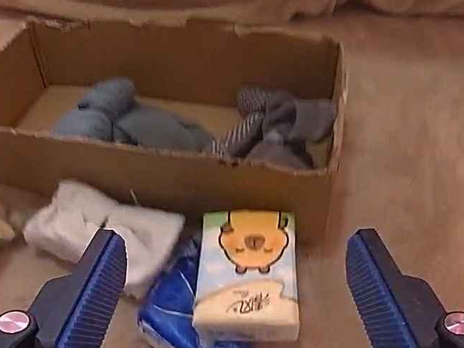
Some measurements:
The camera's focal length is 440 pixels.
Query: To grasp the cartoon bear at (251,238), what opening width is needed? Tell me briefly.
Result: Somewhere near 1.3 inches.
